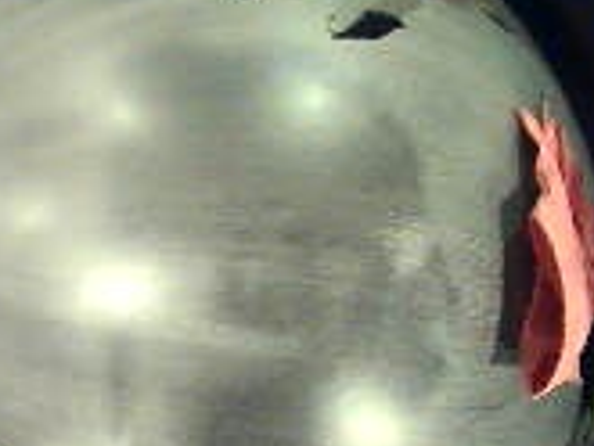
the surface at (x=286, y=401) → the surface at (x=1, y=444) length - 0.356 m
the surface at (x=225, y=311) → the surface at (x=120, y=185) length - 0.122 m
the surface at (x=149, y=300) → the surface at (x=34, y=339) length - 0.133 m
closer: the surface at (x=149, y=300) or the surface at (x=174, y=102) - the surface at (x=149, y=300)
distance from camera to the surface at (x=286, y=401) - 0.166 m
